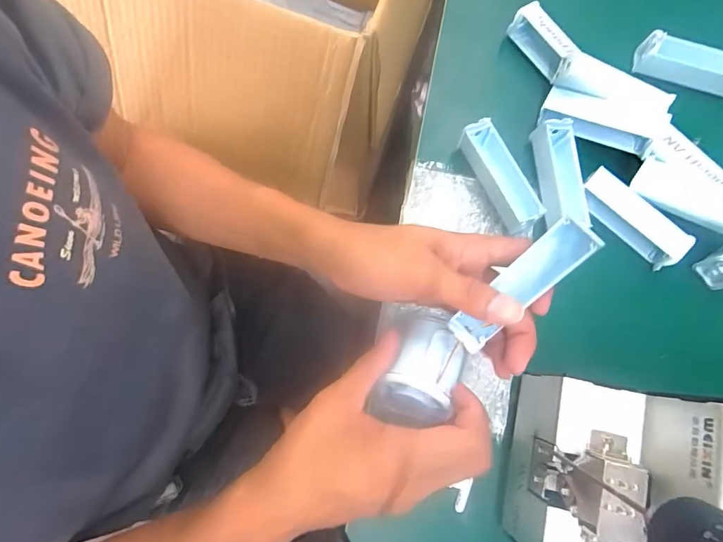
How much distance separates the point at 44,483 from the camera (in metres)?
0.248

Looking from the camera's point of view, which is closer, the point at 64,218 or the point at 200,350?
the point at 64,218

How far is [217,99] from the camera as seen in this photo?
1.207 ft

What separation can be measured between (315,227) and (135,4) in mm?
240

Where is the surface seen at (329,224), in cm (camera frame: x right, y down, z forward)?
(-2.2, -3.2, 28.9)

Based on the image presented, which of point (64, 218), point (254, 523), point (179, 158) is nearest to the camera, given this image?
point (64, 218)

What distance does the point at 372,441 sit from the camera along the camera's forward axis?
24.3 cm

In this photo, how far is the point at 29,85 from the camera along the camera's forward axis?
0.686ft

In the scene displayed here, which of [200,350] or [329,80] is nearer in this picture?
[329,80]

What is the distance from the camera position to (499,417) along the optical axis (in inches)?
13.85

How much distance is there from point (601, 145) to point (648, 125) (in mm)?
41

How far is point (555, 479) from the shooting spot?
278 millimetres

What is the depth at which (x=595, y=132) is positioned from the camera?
1.254 feet

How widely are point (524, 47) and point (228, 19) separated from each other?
285 millimetres

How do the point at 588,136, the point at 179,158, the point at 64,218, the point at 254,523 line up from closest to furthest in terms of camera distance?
the point at 64,218
the point at 254,523
the point at 179,158
the point at 588,136

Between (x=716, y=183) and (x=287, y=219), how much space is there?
371 millimetres

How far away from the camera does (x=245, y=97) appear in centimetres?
35.6

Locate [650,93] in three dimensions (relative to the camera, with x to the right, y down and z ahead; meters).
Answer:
(0.251, -0.154, 0.367)

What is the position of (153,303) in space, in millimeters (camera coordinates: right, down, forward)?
(-148, 24, 299)

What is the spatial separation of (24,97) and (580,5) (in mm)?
570

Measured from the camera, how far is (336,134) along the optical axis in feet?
1.147

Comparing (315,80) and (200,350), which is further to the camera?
(200,350)

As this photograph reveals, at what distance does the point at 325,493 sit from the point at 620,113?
398mm
